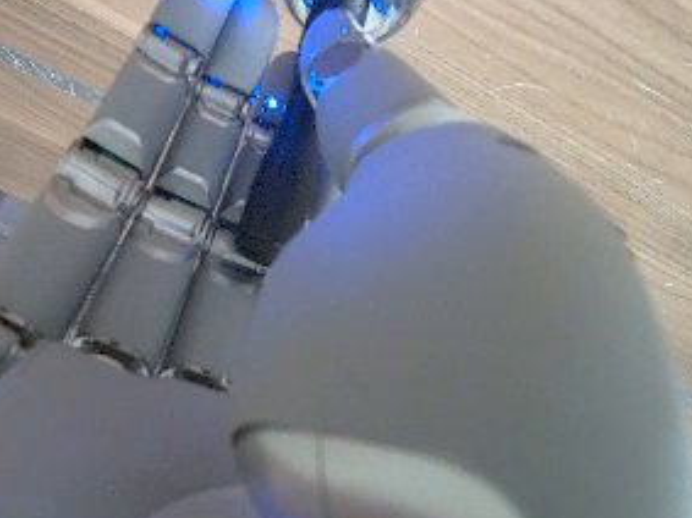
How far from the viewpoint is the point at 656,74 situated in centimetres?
22.6

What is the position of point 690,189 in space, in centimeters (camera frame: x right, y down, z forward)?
(15.1, -2.9, 28.0)

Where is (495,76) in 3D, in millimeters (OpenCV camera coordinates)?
(59, -70, 241)

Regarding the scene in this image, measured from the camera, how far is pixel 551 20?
212 mm

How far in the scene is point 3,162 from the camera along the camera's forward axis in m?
0.435

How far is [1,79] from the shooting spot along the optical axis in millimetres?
320

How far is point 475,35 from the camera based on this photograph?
0.224 m

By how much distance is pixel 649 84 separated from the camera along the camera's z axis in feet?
0.756

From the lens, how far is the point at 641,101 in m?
0.239

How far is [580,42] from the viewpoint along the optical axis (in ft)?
0.717

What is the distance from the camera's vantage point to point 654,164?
270 millimetres

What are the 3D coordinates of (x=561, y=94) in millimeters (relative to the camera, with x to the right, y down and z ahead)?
(85, -63, 243)
